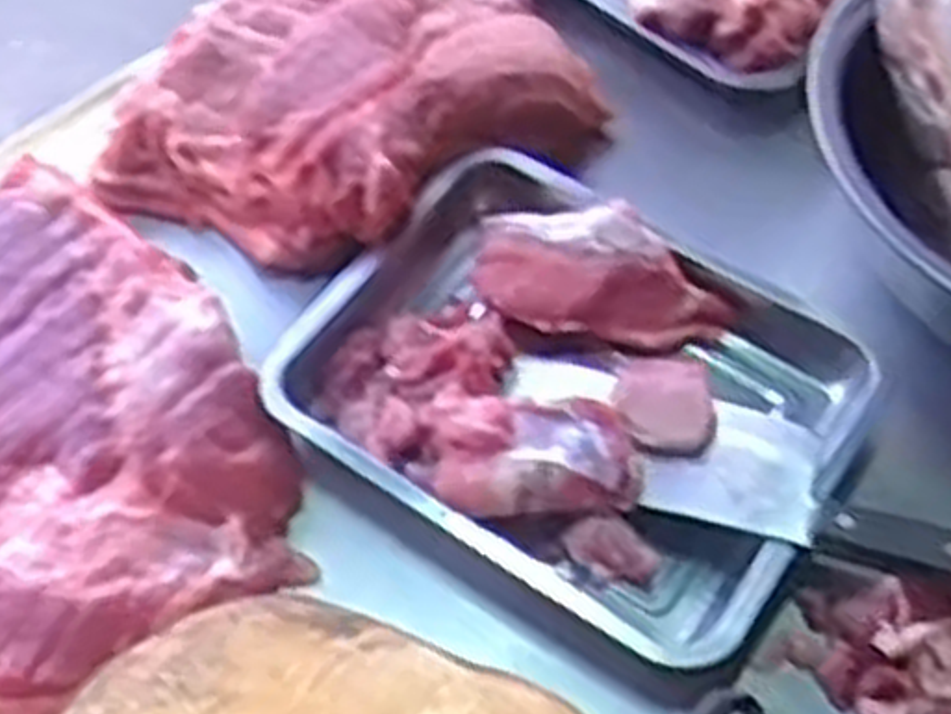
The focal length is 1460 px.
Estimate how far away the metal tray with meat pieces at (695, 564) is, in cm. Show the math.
Opposite edges: (334, 277), (801, 557)
Physical span ≈ 32.8 cm
Apparent span = sqrt((801 - 334)^2 + (557 - 277)^2) = 545 px
Depth = focal length * physical span / apparent span = 1460 * 32.8 / 545 = 87.9 cm
